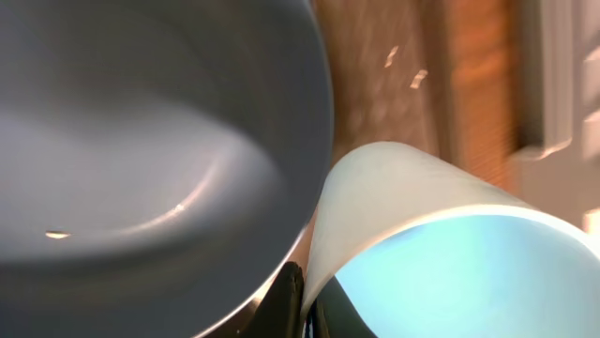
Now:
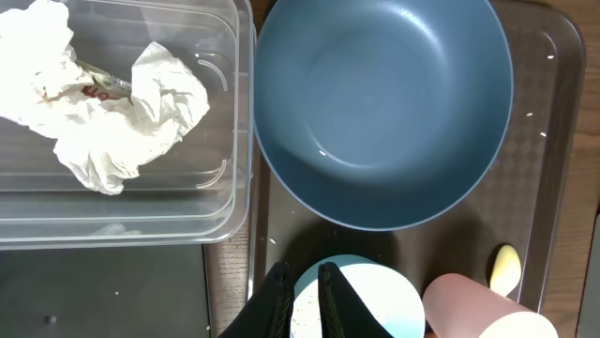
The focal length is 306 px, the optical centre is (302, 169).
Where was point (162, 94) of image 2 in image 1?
out of view
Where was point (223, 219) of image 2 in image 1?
out of view
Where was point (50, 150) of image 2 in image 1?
out of view
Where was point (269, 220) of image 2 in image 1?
out of view
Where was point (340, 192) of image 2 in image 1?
[109, 288]
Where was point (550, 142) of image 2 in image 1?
[430, 86]
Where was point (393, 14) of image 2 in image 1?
out of view
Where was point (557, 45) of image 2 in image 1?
out of view
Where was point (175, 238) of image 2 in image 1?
out of view
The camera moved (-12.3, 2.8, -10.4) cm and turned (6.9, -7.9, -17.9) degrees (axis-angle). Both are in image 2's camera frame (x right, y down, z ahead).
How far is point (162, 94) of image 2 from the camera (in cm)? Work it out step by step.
Same point in image 1: out of view, so can't triangulate
Depth by eye ~ 20.0 cm
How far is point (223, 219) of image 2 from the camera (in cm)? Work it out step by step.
Same point in image 1: out of view, so can't triangulate
Depth by eye ~ 15.3 cm
